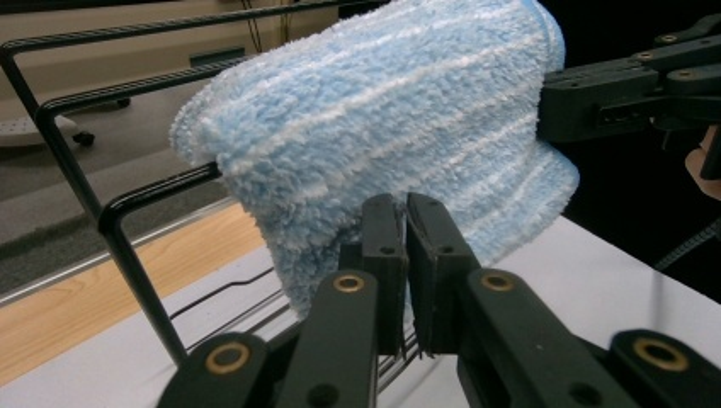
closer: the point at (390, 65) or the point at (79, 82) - the point at (390, 65)
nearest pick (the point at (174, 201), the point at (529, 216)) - the point at (529, 216)
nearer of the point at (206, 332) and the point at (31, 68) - the point at (206, 332)
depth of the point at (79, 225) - 117.5cm
